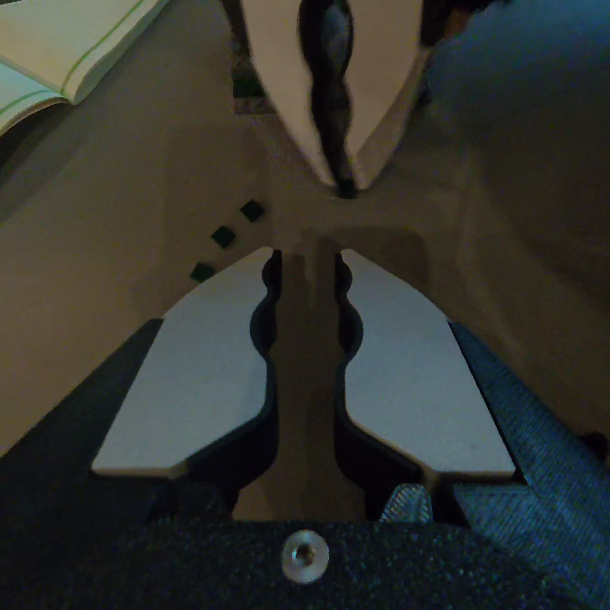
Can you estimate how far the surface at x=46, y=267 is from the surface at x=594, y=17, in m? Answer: roughly 0.297 m
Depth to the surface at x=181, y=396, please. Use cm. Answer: roughly 7.6 cm
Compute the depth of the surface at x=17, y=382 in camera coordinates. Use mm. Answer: roughly 179 mm
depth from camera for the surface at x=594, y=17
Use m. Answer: roughly 0.190 m
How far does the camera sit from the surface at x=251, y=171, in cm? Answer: roughly 19.0 cm
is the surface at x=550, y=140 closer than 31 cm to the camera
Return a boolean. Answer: true
